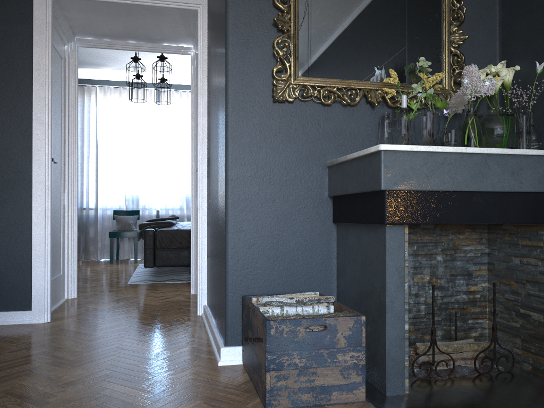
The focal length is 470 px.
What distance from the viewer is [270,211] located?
230 cm

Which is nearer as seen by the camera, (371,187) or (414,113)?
(371,187)

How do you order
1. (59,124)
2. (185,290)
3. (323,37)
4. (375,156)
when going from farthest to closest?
(185,290) > (59,124) > (323,37) > (375,156)

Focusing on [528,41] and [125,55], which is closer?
[528,41]

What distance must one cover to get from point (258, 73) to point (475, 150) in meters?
1.06

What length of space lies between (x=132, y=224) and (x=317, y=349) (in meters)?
6.06

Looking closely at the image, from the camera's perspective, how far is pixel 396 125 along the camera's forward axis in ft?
8.02

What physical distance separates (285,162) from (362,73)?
0.61 m

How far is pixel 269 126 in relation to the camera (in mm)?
2299

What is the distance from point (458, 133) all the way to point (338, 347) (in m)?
1.21

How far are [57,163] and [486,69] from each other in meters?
2.89

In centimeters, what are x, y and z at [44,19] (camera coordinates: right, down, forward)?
(-150, -127, 311)

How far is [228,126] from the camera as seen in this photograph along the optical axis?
7.40 ft

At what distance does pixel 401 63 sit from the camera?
95.8 inches

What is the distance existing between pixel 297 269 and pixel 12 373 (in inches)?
54.1

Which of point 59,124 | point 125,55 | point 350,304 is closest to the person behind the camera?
point 350,304

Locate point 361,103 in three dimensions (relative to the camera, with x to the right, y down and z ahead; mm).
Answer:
(457, -549, 2404)

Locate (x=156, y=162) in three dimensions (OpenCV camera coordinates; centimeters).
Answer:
(-190, -80, 774)

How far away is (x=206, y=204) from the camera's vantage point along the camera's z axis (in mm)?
3323

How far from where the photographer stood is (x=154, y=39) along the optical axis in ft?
13.4

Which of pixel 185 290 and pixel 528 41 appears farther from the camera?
pixel 185 290

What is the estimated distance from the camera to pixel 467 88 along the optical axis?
2.13 meters

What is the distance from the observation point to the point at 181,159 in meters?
7.76
